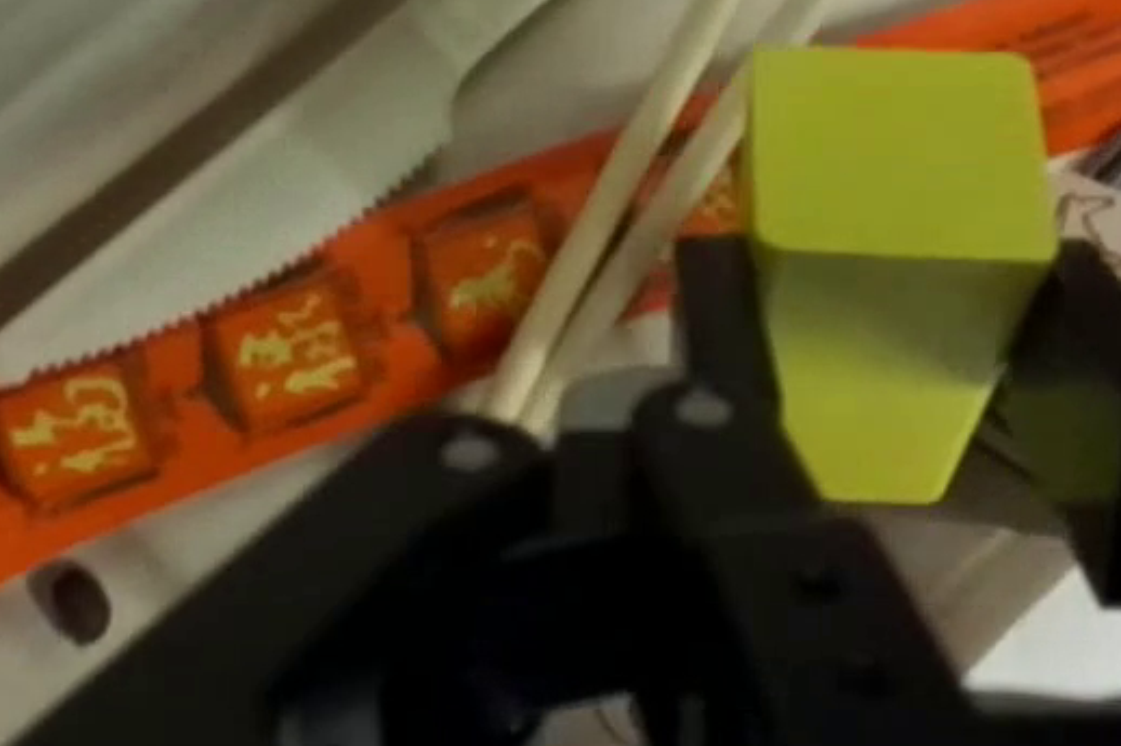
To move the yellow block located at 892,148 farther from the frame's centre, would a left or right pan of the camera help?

left

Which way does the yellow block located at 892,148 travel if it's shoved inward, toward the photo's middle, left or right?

left

